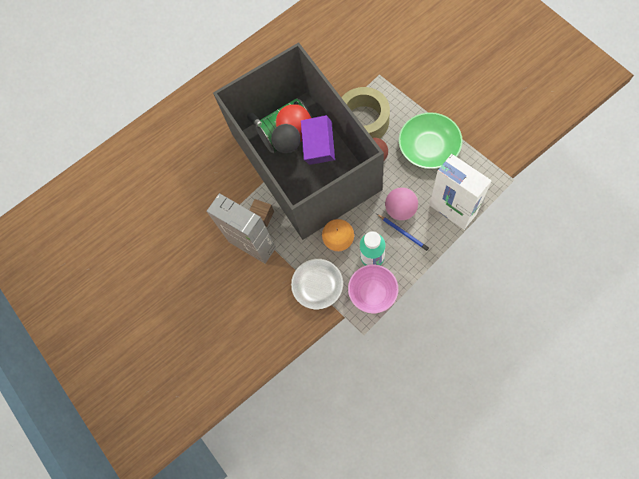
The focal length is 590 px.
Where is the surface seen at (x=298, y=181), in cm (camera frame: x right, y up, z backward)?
(-4.5, 12.4, -127.3)

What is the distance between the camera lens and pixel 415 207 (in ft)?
3.882

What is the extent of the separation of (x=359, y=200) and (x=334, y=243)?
11.9 centimetres

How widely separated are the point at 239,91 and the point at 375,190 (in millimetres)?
343

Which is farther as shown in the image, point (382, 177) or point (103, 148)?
point (103, 148)

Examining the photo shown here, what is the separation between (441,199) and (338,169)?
23.7cm

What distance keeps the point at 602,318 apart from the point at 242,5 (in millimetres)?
1763

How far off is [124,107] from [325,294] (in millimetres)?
1464

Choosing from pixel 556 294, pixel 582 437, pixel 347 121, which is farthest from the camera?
pixel 556 294

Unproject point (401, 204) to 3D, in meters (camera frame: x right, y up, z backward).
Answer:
(0.161, 0.068, -1.170)

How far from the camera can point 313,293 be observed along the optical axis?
3.902 ft

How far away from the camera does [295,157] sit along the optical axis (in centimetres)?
129.2

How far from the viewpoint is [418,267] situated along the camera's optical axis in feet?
3.912

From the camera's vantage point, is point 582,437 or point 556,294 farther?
point 556,294

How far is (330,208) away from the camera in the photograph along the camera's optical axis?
3.848 feet

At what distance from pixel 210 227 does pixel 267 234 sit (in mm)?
175

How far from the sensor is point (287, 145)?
113.2cm

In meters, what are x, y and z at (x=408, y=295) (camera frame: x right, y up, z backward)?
(0.292, -0.184, -1.944)

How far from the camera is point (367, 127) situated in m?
1.250

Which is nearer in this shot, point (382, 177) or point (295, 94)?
point (382, 177)

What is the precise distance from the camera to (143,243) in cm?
126.2

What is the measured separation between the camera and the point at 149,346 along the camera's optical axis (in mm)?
1188

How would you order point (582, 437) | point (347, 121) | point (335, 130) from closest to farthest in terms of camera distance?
point (347, 121) → point (335, 130) → point (582, 437)
